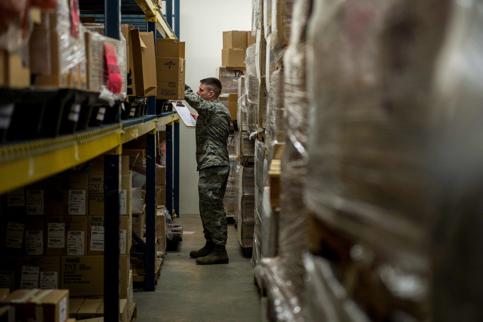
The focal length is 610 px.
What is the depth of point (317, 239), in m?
2.820
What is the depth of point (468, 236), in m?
2.511
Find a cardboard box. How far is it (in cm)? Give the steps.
Position in the image: (144, 62)
Edge pixels: (138, 29), (146, 95)
Size in pixels = sqrt((146 - 138)^2 + (95 - 29)^2) = 66 px
Physical size: about 48.8 cm
Distance from the camera = focal length * physical size / size in pixels = 610 * 48.8 / 66 = 451.0 cm
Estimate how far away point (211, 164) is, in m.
5.947
